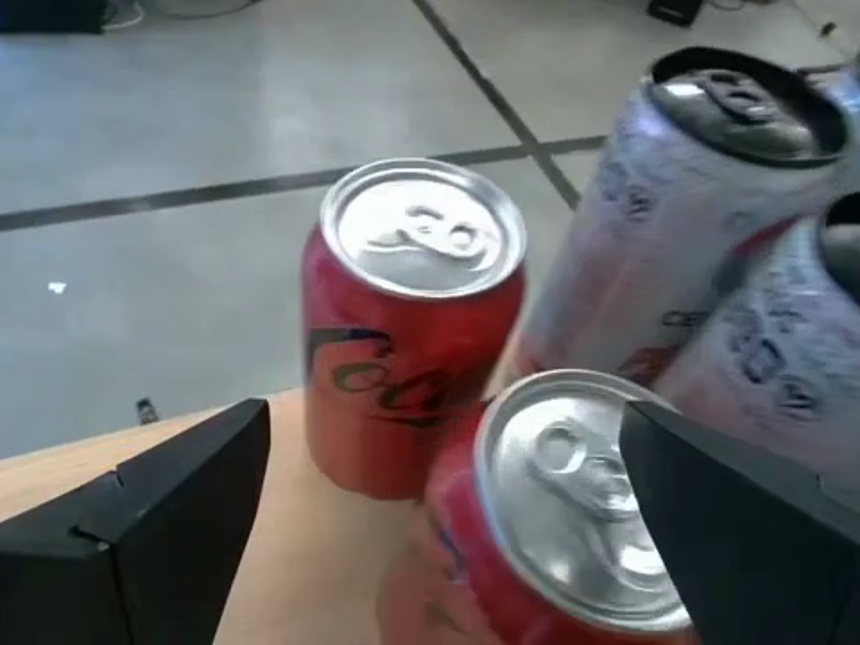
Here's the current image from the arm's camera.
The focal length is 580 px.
The red can at pixel x=418, y=240: how wide (cm)? Tell me briefly.
To fit around the red can at pixel x=418, y=240, the fingers should spread 5.7 cm.

